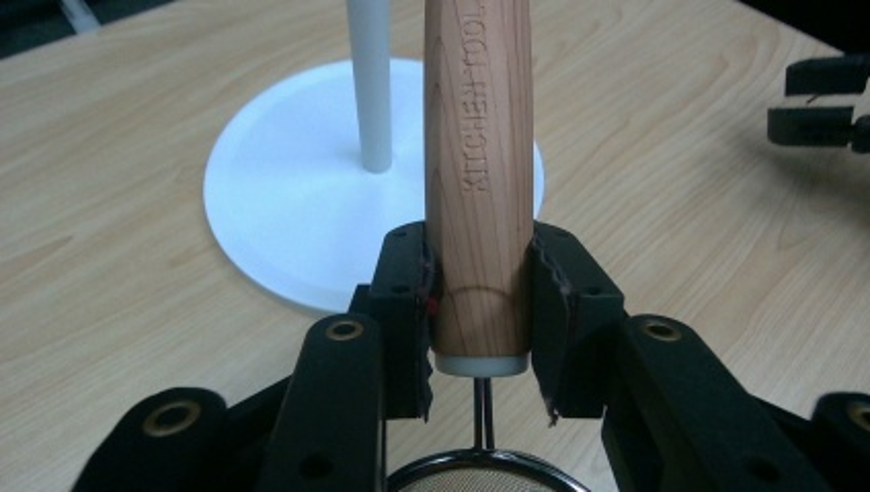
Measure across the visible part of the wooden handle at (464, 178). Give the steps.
Actual span ≈ 2.3 cm
Opposite edges: (427, 178), (530, 178)
Span in pixels = 530 - 427 = 103 px
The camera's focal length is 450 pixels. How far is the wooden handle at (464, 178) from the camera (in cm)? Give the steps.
Depth = focal length · actual span / span in pixels = 450 · 2.3 / 103 = 10.0 cm
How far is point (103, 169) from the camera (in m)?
0.285
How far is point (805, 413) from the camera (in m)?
0.221
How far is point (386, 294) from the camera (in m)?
0.077
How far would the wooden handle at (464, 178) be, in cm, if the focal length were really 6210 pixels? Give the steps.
Depth = focal length · actual span / span in pixels = 6210 · 2.3 / 103 = 138.7 cm
